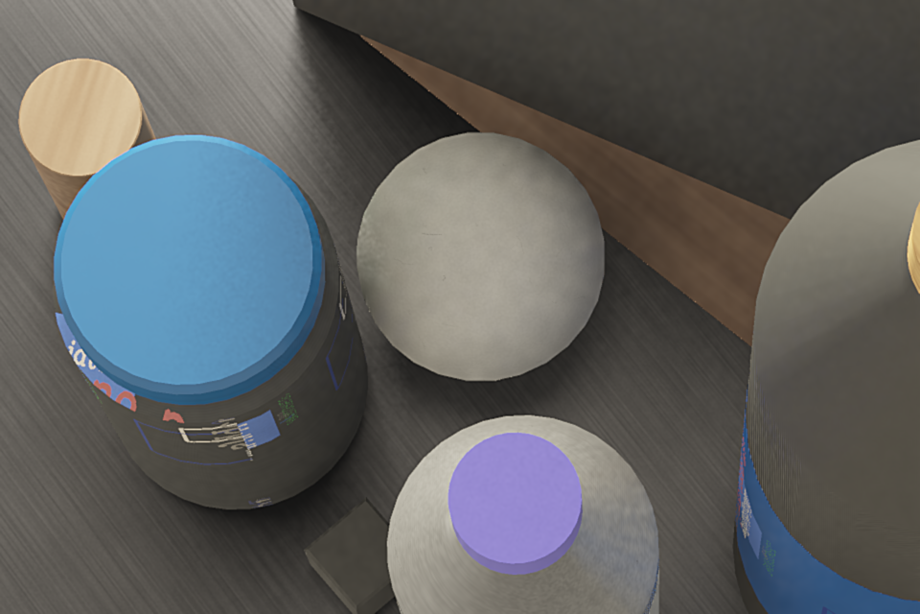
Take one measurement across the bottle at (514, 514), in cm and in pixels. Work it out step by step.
Real span ≈ 6.2 cm
Edge pixels: (392, 514), (654, 514)
Apparent span = 654 - 392 = 262 px
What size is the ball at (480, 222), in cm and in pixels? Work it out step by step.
Real span ≈ 6.5 cm
Edge pixels: (480, 133), (480, 380)
Apparent span = 380 - 133 = 247 px
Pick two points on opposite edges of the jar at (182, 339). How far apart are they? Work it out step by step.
Real span ≈ 7.0 cm
Edge pixels: (92, 392), (336, 250)
Apparent span = √((336 - 92)² + (392 - 250)²) = 282 px
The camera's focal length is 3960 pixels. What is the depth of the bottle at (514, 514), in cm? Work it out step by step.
Distance = focal length · real span / apparent span = 3960 · 6.2 / 262 = 93.7 cm
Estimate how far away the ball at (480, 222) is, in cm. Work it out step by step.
Distance = focal length · real span / apparent span = 3960 · 6.5 / 247 = 104.2 cm
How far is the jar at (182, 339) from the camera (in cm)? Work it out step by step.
Distance = focal length · real span / apparent span = 3960 · 7.0 / 282 = 98.3 cm
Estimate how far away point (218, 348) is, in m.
0.961
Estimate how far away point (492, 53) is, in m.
1.076
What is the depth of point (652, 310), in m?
1.093
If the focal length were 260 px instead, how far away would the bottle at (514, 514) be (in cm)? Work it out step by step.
Distance = focal length · real span / apparent span = 260 · 6.2 / 262 = 6.2 cm
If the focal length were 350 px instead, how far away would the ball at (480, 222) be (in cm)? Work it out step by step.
Distance = focal length · real span / apparent span = 350 · 6.5 / 247 = 9.2 cm
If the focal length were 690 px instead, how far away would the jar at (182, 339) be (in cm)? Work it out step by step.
Distance = focal length · real span / apparent span = 690 · 7.0 / 282 = 17.1 cm
